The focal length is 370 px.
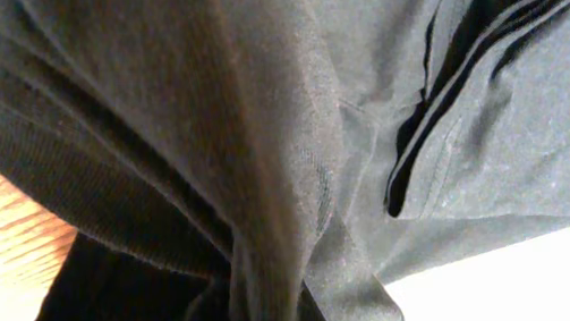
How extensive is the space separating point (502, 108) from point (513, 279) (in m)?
0.142

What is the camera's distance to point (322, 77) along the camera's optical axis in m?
0.186

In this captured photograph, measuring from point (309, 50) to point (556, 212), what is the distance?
8.37 inches

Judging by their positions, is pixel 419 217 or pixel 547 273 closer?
pixel 419 217

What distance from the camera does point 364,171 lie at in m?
0.215

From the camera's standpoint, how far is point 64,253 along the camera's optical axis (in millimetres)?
185

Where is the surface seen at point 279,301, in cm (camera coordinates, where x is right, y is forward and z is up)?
(-0.1, 7.2, -2.7)

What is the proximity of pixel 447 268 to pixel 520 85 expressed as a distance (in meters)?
0.128

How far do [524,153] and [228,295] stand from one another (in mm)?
226

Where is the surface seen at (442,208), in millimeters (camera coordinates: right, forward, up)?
(97, 235, -29)

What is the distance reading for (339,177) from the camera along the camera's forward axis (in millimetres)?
212

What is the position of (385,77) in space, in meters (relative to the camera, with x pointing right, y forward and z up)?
(0.052, 0.194, 0.043)

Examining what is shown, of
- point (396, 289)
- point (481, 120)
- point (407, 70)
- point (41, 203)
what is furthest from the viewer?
point (396, 289)

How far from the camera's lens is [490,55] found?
0.665 ft

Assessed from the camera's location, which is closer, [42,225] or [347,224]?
[42,225]

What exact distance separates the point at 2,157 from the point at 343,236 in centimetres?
18.1

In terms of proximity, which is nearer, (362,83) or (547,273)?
(362,83)

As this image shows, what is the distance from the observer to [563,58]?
21.6 centimetres

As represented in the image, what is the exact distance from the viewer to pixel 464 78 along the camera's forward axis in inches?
8.01

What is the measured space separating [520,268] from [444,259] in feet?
0.221

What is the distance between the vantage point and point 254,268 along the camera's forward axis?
0.086m

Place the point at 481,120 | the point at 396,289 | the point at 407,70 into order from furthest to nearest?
the point at 396,289 → the point at 481,120 → the point at 407,70

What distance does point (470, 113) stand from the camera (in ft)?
0.708
